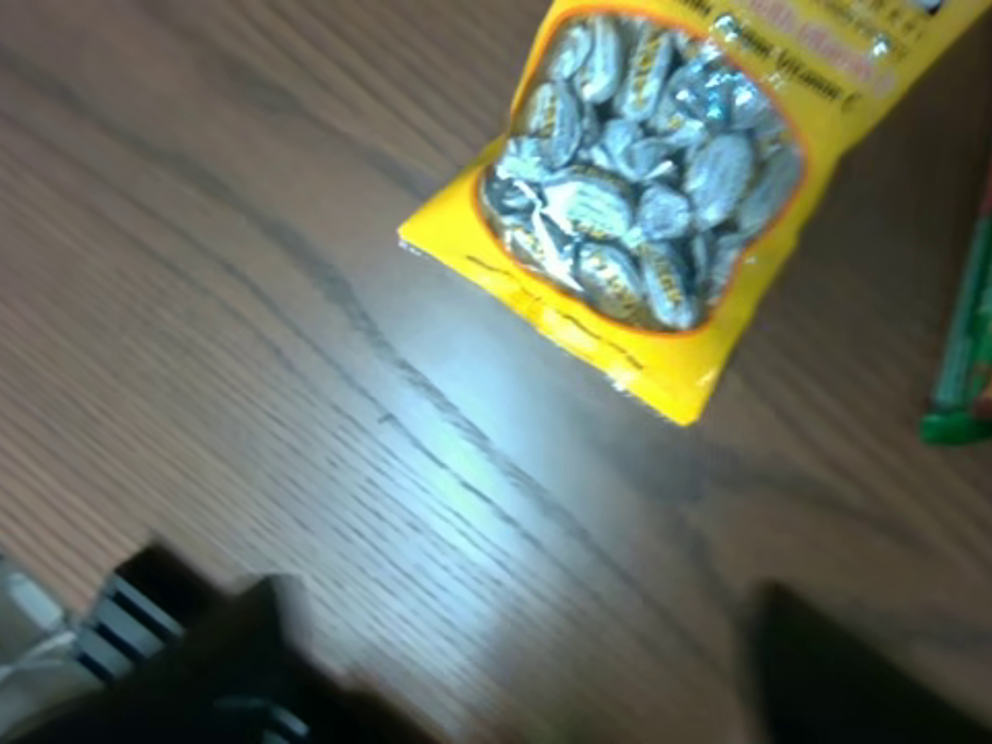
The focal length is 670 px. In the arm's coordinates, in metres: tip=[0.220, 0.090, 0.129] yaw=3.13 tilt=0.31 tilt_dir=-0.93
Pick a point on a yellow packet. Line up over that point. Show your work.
Yellow packet: pixel (623, 215)
Spot straight below the gripper: (593, 385)
Gap right in the picture ≈ 0.009 m
Gap up in the picture ≈ 0.057 m
Picture right, in the arm's axes = (cos(yaw), sin(yaw)) = (cos(3.13), sin(3.13)) = (-1.000, 0.012)
Picture up, in the arm's axes = (-sin(yaw), cos(yaw)) = (-0.012, -1.000)
Move = gap right * picture right + gap up * picture up = 0.009 * (-1.000, 0.012) + 0.057 * (-0.012, -1.000) = (-0.010, -0.057) m
New position = tip + move = (0.220, 0.090) + (-0.010, -0.057) = (0.210, 0.033) m
Length of the move = sqrt((-0.010)^2 + (-0.057)^2) = 0.058 m
Already lined up (within 0.02 m)? 0.058 >= 0.02, so no
